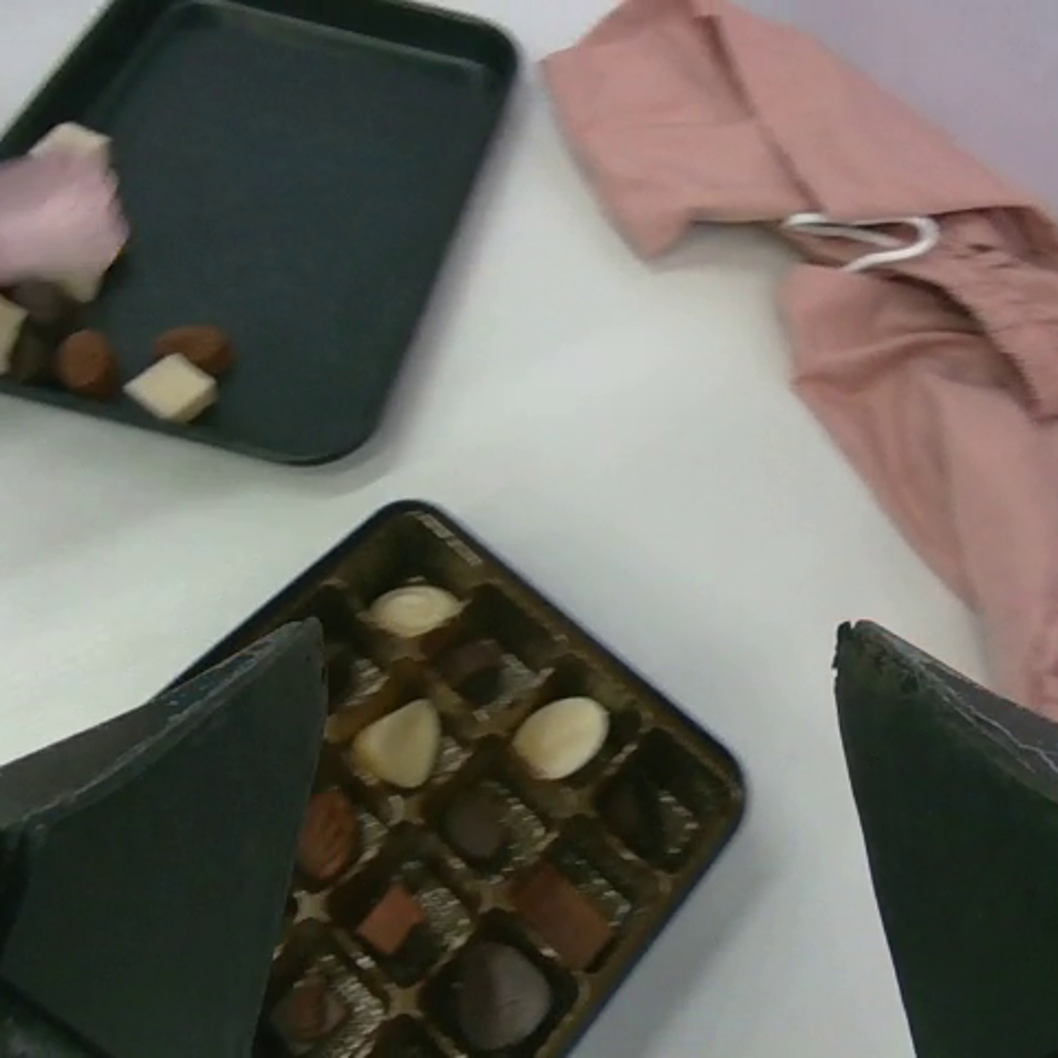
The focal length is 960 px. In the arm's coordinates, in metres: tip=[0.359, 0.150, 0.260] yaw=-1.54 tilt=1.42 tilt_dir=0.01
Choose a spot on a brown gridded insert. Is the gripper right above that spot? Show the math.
Brown gridded insert: pixel (622, 827)
Going straight down, the gripper lands at: (489, 882)
Offset right in the image ≈ 0.048 m
Offset up in the image ≈ 0.022 m
Image right, in the arm's axes = (cos(yaw), sin(yaw)) = (cos(-1.54), sin(-1.54)) = (0.031, -1.000)
Image up, in the arm's axes = (-sin(yaw), cos(yaw)) = (1.000, 0.031)
Move = offset right × image right + offset up × image up = 0.048 × (0.031, -1.000) + 0.022 × (1.000, 0.031) = (0.023, -0.047) m
Target = tip + move = (0.359, 0.150) + (0.023, -0.047) = (0.382, 0.103) m
Distance to move = √(0.023² + (-0.047)²) = 0.052 m
Lined up (within 0.02 m)? 0.052 ≥ 0.02, so no
